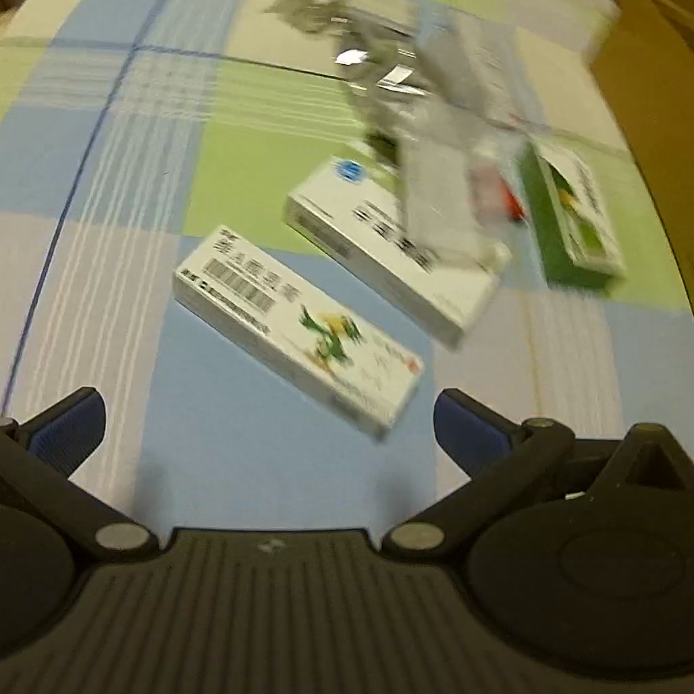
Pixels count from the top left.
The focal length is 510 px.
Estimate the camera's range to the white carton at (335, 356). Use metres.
Close to 0.232 metres.
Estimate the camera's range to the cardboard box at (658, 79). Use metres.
Close to 0.353 metres.
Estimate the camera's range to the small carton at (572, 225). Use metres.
Close to 0.299 metres.
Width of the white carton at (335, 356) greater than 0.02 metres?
yes
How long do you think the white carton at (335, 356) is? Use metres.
Probably 0.128 metres.
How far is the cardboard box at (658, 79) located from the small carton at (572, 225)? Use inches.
About 9.2 inches apart.
